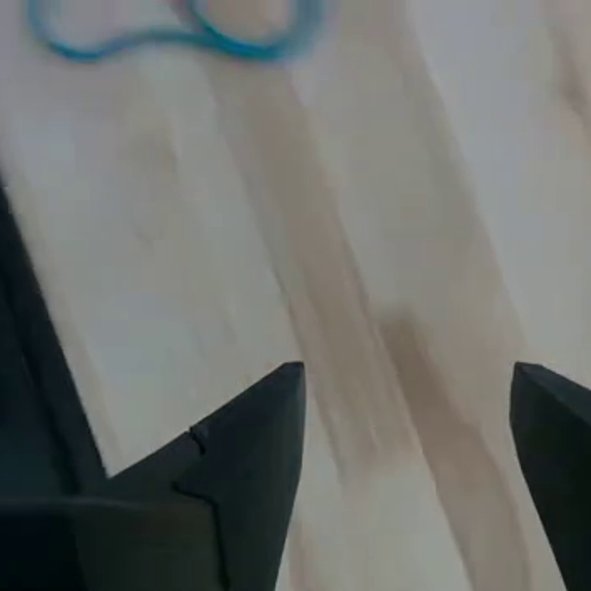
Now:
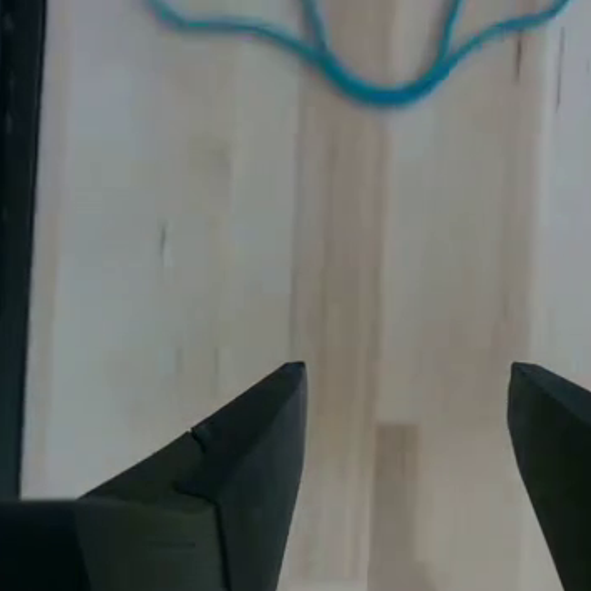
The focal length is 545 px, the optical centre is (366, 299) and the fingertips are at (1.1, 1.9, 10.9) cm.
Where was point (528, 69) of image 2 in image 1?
out of view
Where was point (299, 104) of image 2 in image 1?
[209, 83]
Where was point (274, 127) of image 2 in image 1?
[197, 111]
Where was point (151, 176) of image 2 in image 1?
[113, 193]
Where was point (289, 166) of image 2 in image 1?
[221, 137]
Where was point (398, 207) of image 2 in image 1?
[324, 135]
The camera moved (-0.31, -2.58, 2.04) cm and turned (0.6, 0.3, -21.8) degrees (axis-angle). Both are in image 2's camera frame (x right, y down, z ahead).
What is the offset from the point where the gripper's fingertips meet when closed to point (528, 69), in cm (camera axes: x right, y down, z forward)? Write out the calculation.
Same point in image 1: out of view, so can't triangulate
Depth by eye ~ 15.7 cm
Right of the camera = (x - centre x) * depth / focal length = (528 - 366) * 15.7 / 545 = 4.7 cm
Down from the camera = (y - centre y) * depth / focal length = (69 - 299) * 15.7 / 545 = -6.6 cm
From the fingertips = (right, down, depth) - fingertips = (4.7, -6.6, 15.7) - (1.1, 1.9, 10.9) = (3.6, -8.5, 4.8) cm
Is that point where the fingertips would close? no
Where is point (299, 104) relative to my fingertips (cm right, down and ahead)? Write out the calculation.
Same point in image 1: (209, 83)
Lens distortion: small
With the camera's turn undone = (209, 83) rotated by (-0.6, -0.3, 21.8) degrees = (297, 46)
Parallax in y = 46 - 104 = -58 px
Pixels from centre = 46 - 299 = -253 px
Depth = (focal length * move down - pixels from centre * move ahead) / parallax = (545 * (-2.58) - (-253) * 2.04) / (-58) = (-1406.1 - (-516.12)) / (-58) = -889.98 / (-58) = 15.3 cm
Right of the camera = (x - centre x) * depth / focal length = (299 - 366) * 15.3 / 545 = -1.9 cm
Down from the camera = (y - centre y) * depth / focal length = (104 - 299) * 15.3 / 545 = -5.5 cm
From the fingertips = (right, down, depth) - fingertips = (-1.9, -5.5, 15.3) - (1.1, 1.9, 10.9) = (-3.0, -7.4, 4.4) cm
Is that point where the fingertips would close? no
